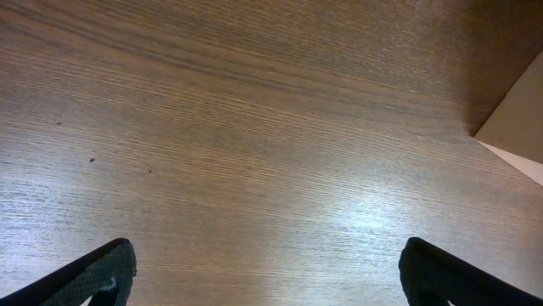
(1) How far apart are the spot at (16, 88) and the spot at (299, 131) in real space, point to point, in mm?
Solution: around 196 millimeters
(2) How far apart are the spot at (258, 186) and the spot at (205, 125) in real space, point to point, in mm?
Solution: around 68 millimeters
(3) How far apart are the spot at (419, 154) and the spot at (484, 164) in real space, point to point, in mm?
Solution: around 77 millimeters
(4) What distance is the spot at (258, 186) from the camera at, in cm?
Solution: around 23.5 centimeters
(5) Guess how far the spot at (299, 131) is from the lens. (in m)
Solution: around 0.223 meters
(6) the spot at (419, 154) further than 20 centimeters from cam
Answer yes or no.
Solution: yes
